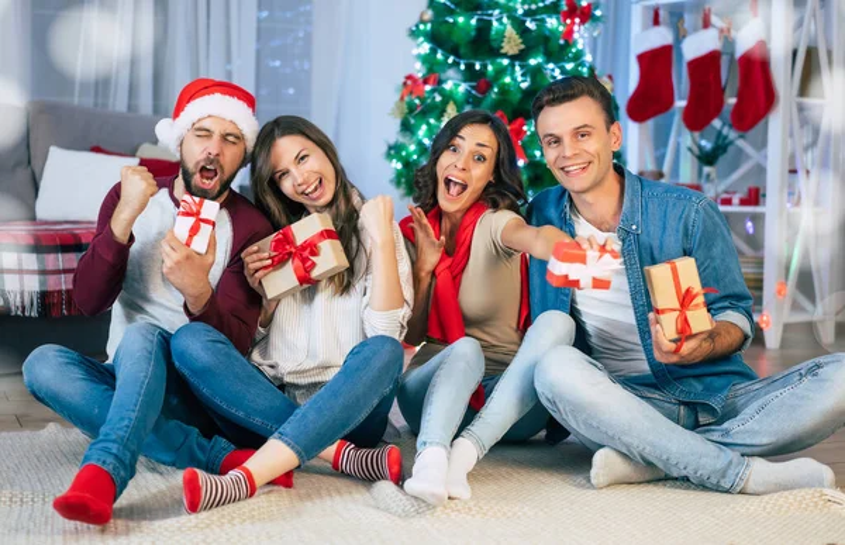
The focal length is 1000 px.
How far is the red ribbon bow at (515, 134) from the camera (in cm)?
372.9
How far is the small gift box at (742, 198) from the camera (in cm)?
423.0
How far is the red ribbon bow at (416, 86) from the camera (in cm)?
392.8
